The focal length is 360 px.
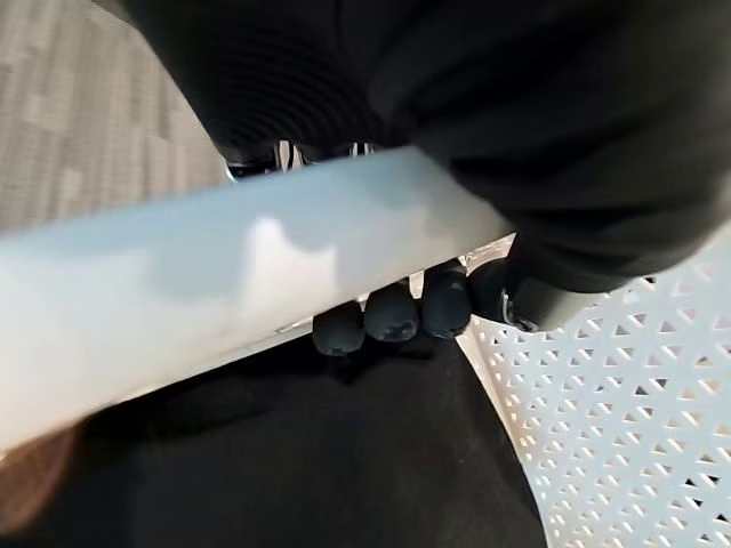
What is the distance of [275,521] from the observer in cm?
16.1

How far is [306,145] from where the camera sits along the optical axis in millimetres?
84

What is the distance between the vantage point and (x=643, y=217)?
61 mm

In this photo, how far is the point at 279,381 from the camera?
19.2cm

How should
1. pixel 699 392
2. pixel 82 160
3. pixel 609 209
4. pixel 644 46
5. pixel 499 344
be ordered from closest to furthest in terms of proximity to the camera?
pixel 644 46
pixel 609 209
pixel 699 392
pixel 499 344
pixel 82 160

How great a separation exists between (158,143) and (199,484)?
0.961 m

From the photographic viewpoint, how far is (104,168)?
753mm

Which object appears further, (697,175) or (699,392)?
(699,392)

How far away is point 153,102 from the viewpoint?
906 millimetres

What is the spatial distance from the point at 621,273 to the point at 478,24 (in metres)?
0.057

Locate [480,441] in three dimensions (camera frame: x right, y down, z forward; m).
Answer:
(0.068, 0.093, 0.227)

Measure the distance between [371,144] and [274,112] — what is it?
0.021m

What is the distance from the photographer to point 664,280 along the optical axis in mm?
163

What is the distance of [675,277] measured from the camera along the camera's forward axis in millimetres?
159

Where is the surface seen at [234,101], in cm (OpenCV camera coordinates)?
(-2.7, -3.7, 6.9)

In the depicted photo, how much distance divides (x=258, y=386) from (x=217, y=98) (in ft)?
0.490

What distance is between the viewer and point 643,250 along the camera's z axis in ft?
0.220

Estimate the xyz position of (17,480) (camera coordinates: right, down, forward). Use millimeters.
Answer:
(-121, 63, 120)

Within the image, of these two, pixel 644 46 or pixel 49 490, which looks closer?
pixel 644 46

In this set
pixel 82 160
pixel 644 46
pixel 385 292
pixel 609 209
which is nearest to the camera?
pixel 644 46

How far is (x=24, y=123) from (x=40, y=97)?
8.1 centimetres

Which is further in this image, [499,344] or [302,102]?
[499,344]

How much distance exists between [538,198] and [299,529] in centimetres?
17.2
